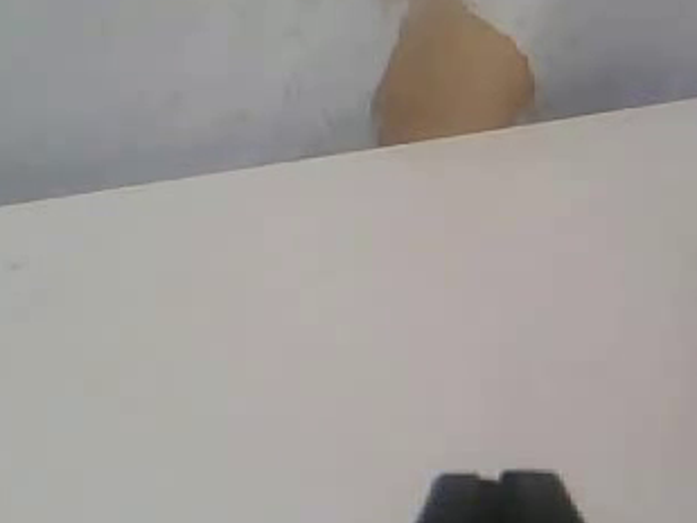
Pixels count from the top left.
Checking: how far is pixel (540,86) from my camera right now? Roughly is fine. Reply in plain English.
Pixel (540,86) has a depth from the camera of 0.75 metres.
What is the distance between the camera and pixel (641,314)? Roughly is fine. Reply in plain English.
The distance between the lens and pixel (641,314) is 0.50 metres.
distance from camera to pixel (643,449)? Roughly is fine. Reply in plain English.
Pixel (643,449) lies at roughly 0.41 metres from the camera.
